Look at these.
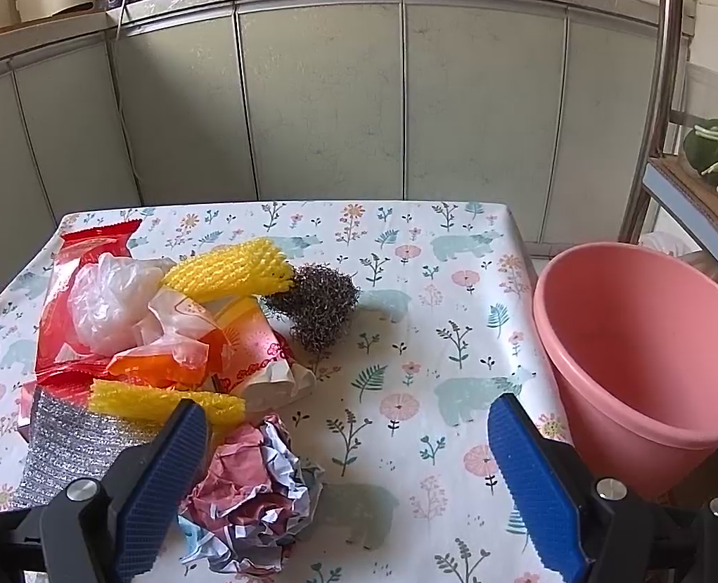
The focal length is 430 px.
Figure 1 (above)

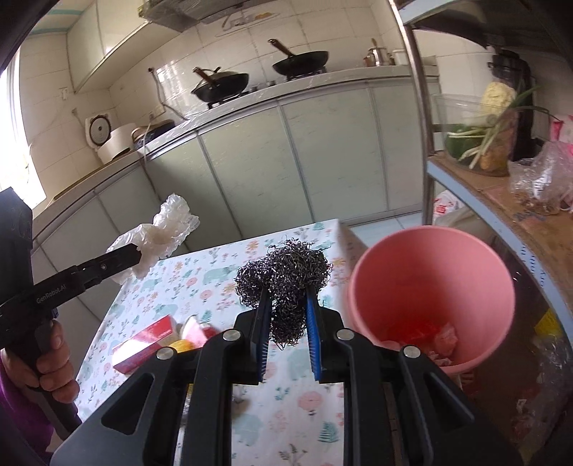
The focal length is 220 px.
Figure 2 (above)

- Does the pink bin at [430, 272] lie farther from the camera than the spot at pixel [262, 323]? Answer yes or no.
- Yes
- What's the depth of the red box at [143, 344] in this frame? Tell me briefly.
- Close to 244 millimeters.
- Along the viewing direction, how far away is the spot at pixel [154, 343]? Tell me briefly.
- 245 millimeters from the camera.
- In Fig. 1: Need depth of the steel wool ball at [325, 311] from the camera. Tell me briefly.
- 276 millimeters, roughly.
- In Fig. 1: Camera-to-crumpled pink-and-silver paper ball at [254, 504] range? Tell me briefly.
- 164 millimeters, roughly.
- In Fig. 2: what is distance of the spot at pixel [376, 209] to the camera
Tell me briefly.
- 1073 millimeters or so.
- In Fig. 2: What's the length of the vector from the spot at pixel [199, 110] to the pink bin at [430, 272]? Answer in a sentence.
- That's roughly 1631 millimeters.
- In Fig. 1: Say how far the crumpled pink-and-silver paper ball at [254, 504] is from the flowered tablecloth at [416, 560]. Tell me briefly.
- Straight line: 80 millimeters.
